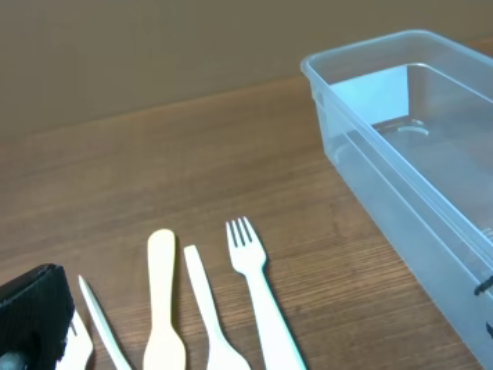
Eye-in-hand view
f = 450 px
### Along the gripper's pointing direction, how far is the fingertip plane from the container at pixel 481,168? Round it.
27 cm along the approach axis.

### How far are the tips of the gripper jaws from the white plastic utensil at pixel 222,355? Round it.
Approximately 22 cm.

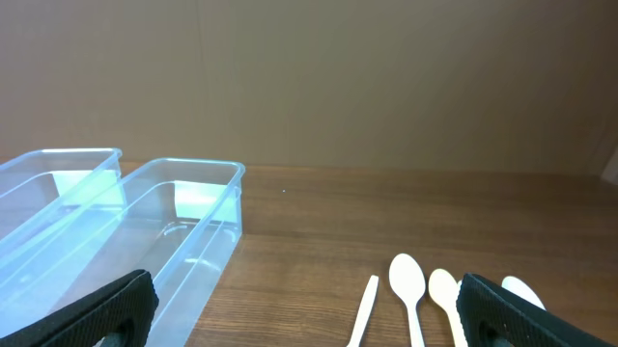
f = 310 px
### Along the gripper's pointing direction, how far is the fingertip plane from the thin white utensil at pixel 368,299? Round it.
17 cm along the approach axis.

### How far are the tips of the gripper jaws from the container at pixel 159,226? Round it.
Approximately 40 cm.

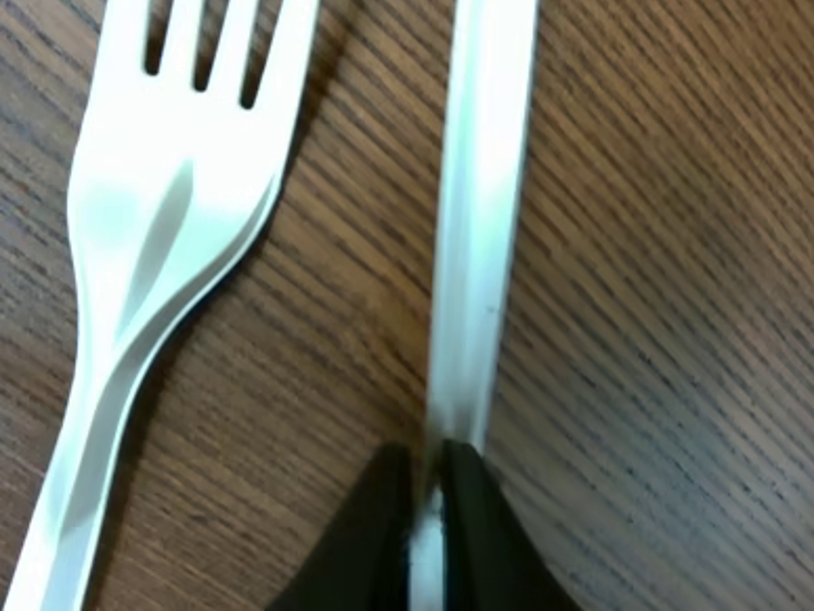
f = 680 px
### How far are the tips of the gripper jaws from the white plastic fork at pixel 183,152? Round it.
Approximately 6 cm.

